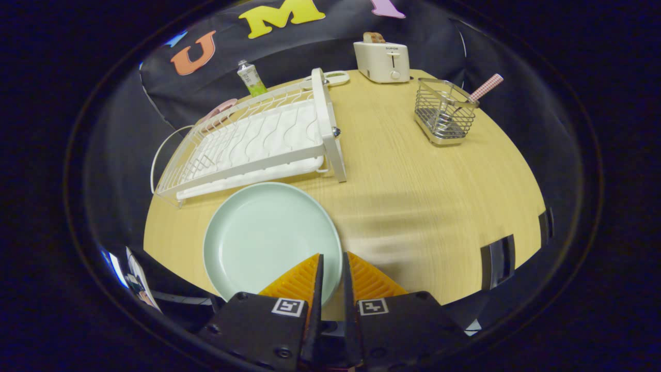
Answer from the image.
Guess how far the green tube at (251, 78) is from the lens. Report lengths in inches. Number only.
14.1

What's the distance from my viewpoint to the spot at pixel (209, 242) (inches)? Number only.
7.1

Which sits further from the lens, the pale green plate at (263, 237) or the white dish rack at (258, 142)?
white dish rack

